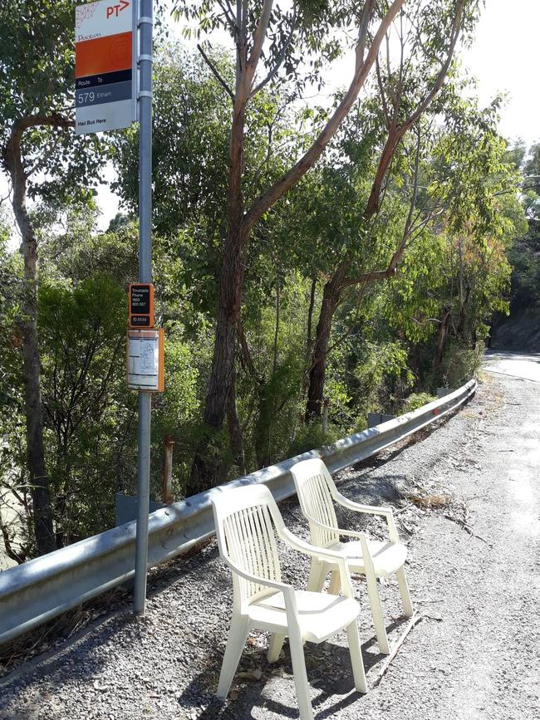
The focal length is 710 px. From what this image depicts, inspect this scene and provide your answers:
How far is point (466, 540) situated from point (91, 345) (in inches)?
167

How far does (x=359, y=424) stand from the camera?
495 inches

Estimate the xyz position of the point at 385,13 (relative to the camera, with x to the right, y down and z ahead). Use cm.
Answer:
(160, -481, 980)

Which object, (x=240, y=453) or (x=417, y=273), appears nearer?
(x=240, y=453)

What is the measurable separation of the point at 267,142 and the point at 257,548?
23.6 feet

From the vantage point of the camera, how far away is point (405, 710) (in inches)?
136

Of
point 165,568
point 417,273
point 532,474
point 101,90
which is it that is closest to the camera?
point 101,90

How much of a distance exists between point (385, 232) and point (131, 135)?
4328mm

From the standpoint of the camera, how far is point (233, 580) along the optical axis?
355 centimetres

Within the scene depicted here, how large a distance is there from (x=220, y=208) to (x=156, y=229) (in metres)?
0.94

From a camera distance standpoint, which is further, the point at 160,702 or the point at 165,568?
the point at 165,568

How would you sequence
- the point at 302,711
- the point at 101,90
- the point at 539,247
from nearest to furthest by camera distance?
the point at 302,711 → the point at 101,90 → the point at 539,247

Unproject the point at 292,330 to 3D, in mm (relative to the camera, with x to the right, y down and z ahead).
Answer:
(391, -512, 12086)

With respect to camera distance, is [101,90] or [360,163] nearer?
[101,90]

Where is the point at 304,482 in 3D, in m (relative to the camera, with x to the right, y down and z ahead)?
(0.22, 0.77, 4.46)

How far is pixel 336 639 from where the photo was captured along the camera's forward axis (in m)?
4.34

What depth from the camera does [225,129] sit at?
9.46 metres

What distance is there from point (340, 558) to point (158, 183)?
6.85 metres

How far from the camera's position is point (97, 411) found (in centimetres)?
775

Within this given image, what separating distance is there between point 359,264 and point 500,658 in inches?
271

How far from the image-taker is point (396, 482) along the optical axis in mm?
7770

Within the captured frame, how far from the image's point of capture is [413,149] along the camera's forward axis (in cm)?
1233

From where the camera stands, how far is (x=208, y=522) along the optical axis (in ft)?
16.0
